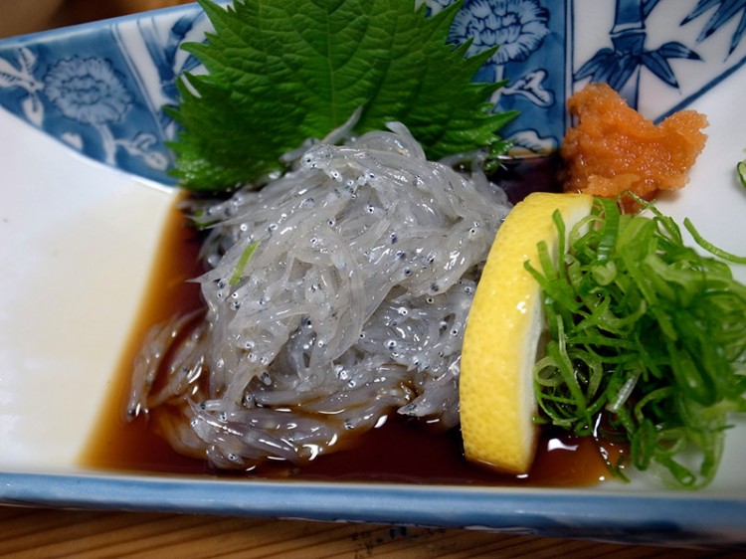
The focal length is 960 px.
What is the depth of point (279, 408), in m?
0.172
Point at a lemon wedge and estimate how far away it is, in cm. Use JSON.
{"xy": [509, 335], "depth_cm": 14.5}
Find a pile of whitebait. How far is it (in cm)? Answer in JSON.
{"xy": [324, 305], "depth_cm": 16.3}
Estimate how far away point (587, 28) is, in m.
0.182
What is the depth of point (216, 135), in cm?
19.3
